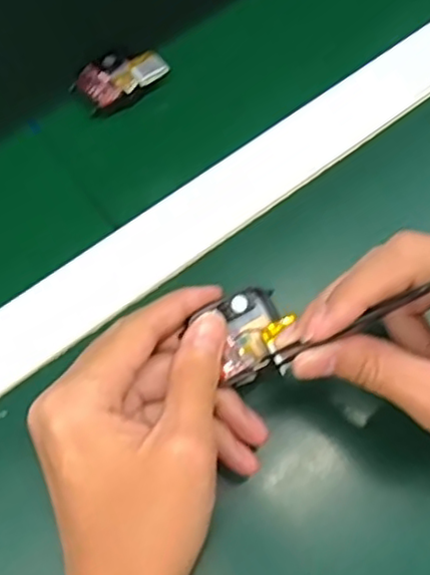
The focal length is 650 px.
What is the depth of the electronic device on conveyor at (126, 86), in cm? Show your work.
Edges: (84, 103), (155, 51)
Actual span ~ 5.5 cm
Span in the image = sqrt((155 - 84)**2 + (103 - 51)**2) = 88 px
Depth = focal length * actual span / span in the image = 650 * 5.5 / 88 = 40.6 cm
